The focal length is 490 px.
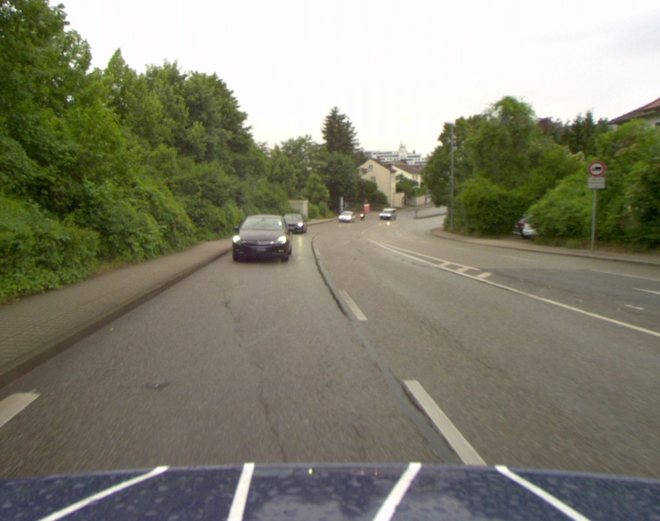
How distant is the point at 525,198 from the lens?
36.6 m

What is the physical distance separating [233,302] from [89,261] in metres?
3.43

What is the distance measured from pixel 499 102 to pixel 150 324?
1521 inches

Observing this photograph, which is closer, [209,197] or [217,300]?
[217,300]

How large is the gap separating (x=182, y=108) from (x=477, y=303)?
3015 centimetres

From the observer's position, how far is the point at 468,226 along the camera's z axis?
1630 inches

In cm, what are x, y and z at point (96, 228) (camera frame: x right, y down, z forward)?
(-616, -80, 1195)

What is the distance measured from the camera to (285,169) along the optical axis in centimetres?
7067

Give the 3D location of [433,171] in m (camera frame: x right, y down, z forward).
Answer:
(11.61, -10.79, 61.17)

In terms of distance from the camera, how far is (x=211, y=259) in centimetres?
1531

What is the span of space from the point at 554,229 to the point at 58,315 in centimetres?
2464

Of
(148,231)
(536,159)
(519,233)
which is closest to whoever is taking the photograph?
(148,231)

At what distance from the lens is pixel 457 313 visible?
861 centimetres

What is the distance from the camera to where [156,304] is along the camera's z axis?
8.28 m

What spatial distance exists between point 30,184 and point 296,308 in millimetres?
8510

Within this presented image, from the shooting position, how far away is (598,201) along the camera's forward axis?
74.1 feet

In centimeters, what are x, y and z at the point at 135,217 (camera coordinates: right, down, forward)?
(-544, -116, 1271)

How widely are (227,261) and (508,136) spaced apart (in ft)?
98.9

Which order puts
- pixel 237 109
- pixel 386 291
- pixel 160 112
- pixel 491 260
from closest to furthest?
pixel 386 291
pixel 491 260
pixel 160 112
pixel 237 109

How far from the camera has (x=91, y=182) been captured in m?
12.7

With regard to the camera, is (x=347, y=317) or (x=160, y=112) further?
(x=160, y=112)

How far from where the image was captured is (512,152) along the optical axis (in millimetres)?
39764

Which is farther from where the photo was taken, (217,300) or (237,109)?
(237,109)
